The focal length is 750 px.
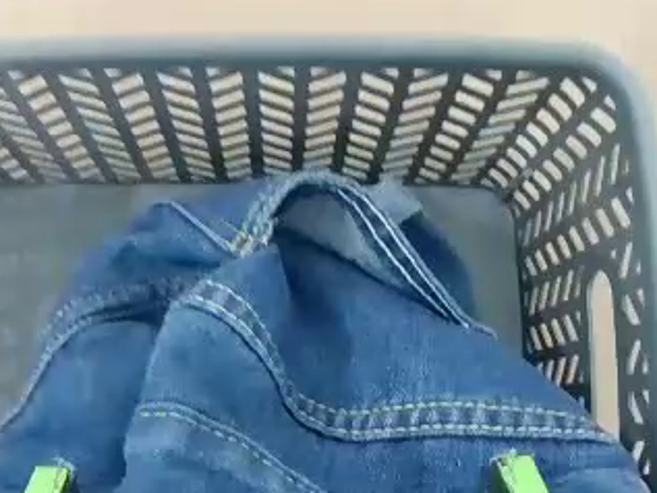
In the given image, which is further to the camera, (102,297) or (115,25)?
(115,25)

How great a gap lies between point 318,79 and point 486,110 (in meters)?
0.069

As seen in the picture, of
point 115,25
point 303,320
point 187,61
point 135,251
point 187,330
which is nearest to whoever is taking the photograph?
point 187,330

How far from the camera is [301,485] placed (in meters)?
0.205

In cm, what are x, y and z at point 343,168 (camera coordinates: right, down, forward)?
(0.7, -3.5, 33.5)

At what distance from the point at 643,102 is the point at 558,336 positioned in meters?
0.109

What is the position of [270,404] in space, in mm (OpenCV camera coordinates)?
(-17, 47, 221)

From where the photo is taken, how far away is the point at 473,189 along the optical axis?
0.358 metres

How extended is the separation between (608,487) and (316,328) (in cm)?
11.3

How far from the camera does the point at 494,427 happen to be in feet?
0.759

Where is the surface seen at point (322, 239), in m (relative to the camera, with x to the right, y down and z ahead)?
(-0.002, -0.003, 0.270)

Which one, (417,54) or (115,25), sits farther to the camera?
(115,25)

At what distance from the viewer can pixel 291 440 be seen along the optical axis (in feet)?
0.729

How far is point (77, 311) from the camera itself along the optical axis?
0.891ft

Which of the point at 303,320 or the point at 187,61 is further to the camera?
the point at 303,320

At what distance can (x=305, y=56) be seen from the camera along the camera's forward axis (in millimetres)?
239

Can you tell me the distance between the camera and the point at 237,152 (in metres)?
0.317

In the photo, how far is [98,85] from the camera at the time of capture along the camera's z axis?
0.831ft

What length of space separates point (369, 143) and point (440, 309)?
0.264 ft

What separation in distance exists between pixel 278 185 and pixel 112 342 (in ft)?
0.264

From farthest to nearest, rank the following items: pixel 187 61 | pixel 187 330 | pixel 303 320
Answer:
pixel 303 320 > pixel 187 61 > pixel 187 330

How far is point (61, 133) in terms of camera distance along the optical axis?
29.1 cm

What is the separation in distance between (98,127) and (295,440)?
0.486ft
